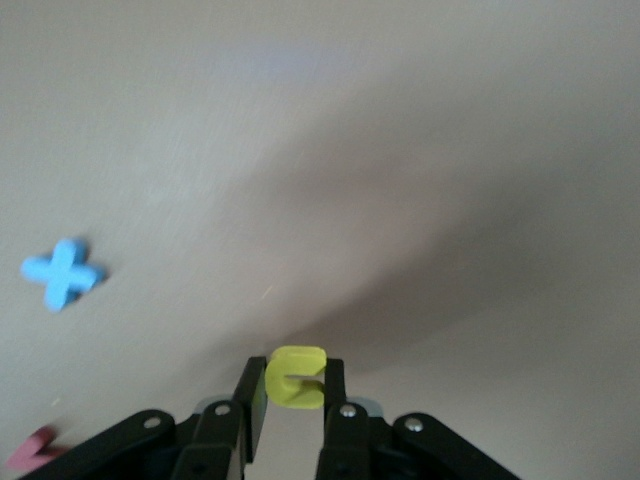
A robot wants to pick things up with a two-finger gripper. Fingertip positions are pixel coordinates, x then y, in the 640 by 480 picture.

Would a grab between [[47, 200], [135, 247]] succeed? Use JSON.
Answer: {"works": false, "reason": "misses"}

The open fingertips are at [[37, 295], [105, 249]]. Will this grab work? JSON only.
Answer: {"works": true}

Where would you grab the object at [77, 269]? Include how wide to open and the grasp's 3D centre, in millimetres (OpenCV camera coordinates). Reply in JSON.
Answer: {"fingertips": [[27, 296], [114, 246]], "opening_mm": 47, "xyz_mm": [-111, 13, 168]}

